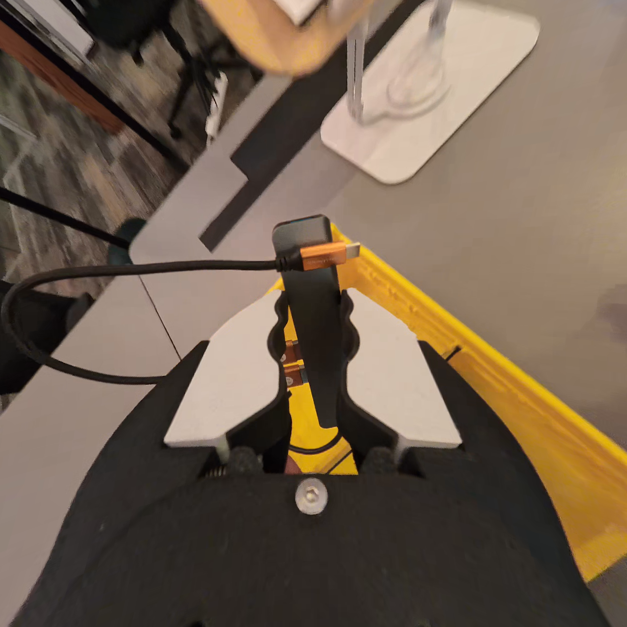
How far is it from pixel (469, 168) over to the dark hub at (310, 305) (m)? 0.288 meters.
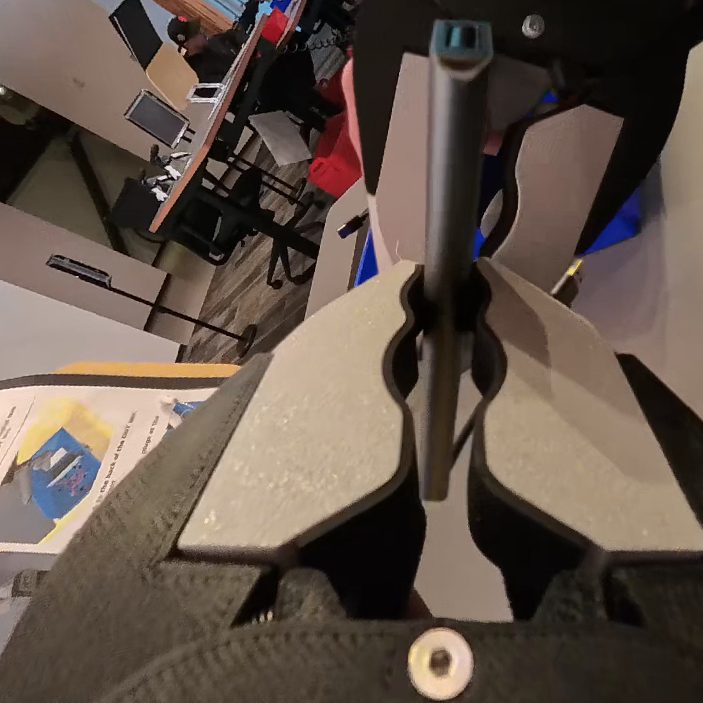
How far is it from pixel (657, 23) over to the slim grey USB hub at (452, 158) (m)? 0.091 meters.
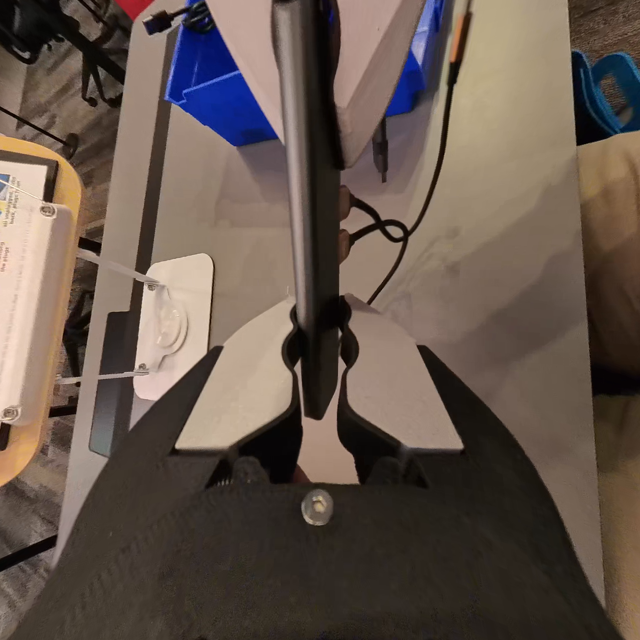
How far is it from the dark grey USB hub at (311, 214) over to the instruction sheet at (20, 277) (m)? 0.329 meters.
